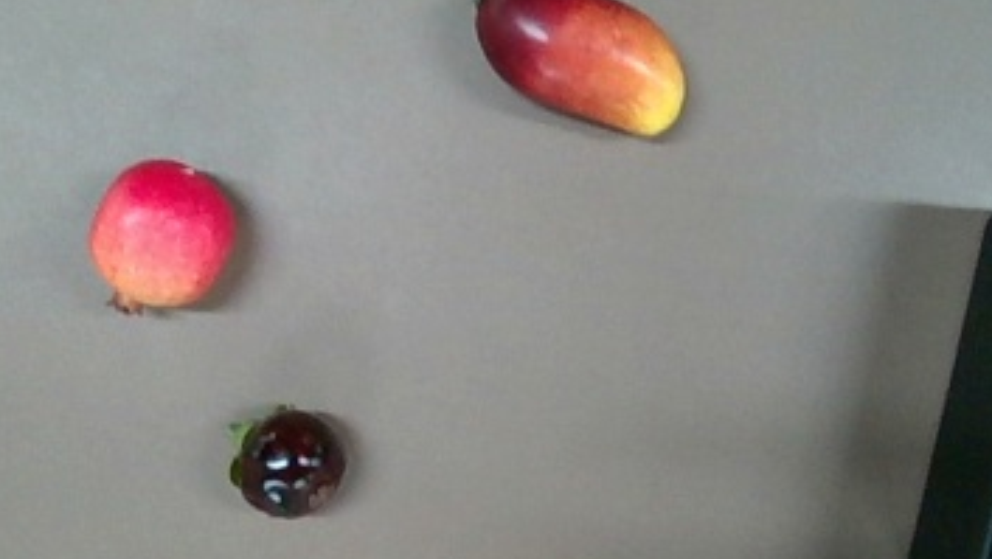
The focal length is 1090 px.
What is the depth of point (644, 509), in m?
0.644
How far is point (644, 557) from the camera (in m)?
0.647
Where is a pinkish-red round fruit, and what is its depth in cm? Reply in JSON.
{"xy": [164, 226], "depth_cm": 56.6}
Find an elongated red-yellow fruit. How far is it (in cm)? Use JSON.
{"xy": [588, 57], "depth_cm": 56.5}
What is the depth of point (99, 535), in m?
0.649
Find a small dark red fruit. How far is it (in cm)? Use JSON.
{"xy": [288, 467], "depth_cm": 59.5}
